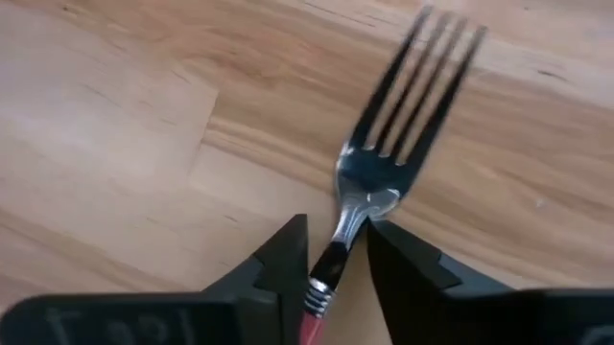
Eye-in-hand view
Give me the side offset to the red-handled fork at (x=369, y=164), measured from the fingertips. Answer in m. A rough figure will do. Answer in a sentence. I need to move sideways to line up with the red-handled fork at (x=369, y=164), and the move is 0.01 m right.
